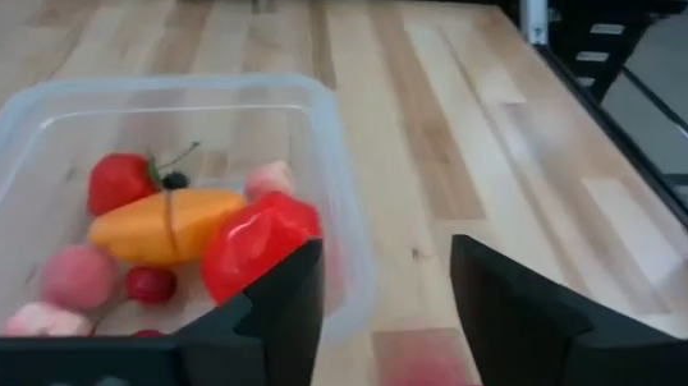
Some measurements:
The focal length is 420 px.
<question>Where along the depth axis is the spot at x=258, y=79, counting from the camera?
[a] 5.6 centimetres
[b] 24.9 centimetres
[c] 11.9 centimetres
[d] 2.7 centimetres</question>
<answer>b</answer>
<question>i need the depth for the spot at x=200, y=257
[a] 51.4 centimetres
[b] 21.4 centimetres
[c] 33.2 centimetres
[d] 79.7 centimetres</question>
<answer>b</answer>
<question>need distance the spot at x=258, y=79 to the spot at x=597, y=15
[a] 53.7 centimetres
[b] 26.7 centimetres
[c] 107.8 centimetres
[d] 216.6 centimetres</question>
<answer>a</answer>
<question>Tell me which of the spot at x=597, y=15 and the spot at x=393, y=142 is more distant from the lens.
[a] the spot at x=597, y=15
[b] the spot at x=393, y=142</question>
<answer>a</answer>
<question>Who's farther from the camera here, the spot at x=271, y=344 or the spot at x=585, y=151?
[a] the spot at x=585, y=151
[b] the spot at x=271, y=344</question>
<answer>a</answer>
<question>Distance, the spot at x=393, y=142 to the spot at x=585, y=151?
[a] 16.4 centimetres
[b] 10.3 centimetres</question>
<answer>a</answer>
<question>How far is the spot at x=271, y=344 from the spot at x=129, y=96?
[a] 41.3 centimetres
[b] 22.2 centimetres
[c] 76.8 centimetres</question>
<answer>b</answer>
